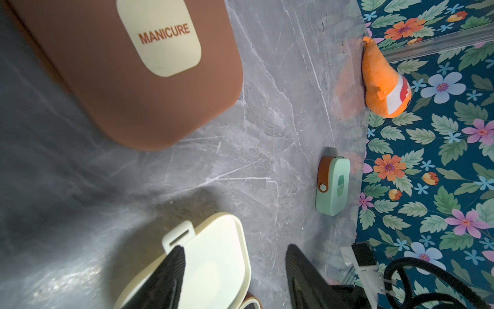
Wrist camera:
Operator: fingertips to the cream hinged case seen at (211, 267) under 0.14 meters? Write 1 for yes and 0 for no.
Robot: 1
